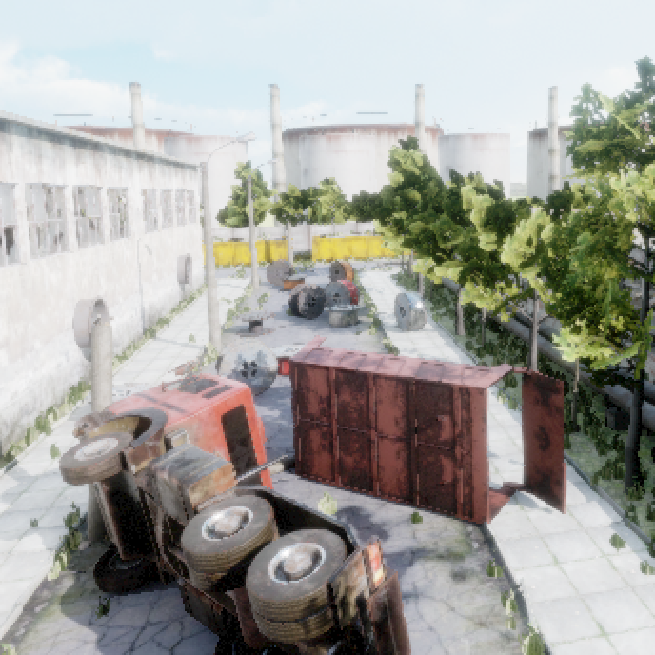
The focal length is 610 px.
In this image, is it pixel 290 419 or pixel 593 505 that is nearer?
pixel 593 505

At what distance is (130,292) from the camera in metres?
33.1

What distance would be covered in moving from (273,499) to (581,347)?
690 cm

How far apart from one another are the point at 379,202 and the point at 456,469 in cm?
2970

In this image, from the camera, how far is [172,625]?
1193 centimetres

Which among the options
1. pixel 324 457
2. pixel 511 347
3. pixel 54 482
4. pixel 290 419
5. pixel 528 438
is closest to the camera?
pixel 528 438

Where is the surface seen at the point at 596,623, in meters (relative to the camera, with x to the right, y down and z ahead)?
(4.61, 4.98, 10.34)

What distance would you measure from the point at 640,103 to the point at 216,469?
10589 mm

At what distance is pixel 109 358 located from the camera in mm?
14582

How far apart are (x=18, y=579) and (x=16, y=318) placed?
31.9ft

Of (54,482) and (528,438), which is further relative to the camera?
(54,482)

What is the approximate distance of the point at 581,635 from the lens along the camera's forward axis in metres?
10.2

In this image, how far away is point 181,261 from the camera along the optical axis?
43.5 metres

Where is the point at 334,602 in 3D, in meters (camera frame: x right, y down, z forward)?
(0.17, 3.32, 8.05)

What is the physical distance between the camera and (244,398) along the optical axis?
14.0 m

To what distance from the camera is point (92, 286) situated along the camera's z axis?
91.3 ft

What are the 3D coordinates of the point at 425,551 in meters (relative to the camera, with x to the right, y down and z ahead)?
(2.13, 4.53, 13.02)

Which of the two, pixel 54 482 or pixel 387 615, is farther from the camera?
pixel 54 482

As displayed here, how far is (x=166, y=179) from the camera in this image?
41.1m

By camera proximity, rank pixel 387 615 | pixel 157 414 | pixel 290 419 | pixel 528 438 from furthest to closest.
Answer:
pixel 290 419 → pixel 528 438 → pixel 157 414 → pixel 387 615

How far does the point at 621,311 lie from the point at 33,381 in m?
18.8

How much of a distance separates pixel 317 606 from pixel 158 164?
35.7 meters

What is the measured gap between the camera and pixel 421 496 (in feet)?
47.7
